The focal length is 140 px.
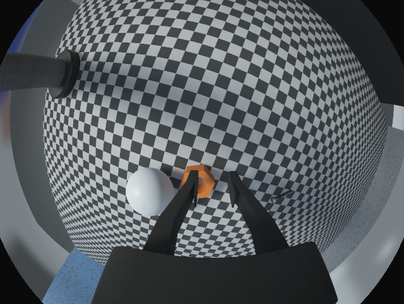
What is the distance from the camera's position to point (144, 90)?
14.8 cm

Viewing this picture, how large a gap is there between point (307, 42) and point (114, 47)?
11.69 inches

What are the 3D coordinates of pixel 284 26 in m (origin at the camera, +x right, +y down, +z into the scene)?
(0.125, -0.189, 0.116)

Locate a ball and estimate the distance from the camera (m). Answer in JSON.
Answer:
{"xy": [149, 191], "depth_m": 0.128}

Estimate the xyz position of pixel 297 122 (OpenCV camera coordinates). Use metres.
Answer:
(0.138, -0.043, 0.161)

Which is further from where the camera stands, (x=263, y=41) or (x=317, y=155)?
(x=317, y=155)

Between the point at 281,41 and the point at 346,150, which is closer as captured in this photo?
the point at 281,41

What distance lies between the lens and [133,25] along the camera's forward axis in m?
0.116

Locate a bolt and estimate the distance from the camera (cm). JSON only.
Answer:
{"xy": [278, 196], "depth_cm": 19.0}

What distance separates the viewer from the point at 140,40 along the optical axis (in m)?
0.126

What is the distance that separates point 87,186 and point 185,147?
0.691ft

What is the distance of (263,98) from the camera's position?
15.3cm

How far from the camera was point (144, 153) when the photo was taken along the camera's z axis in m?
0.172

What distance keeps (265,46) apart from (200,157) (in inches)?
7.03

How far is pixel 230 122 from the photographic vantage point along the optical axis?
162mm

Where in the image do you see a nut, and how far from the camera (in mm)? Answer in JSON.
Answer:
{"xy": [203, 174], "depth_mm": 159}

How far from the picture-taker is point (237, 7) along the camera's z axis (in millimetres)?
110

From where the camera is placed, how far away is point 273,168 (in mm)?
182

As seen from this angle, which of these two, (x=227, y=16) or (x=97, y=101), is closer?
(x=227, y=16)

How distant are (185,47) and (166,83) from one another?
52 mm
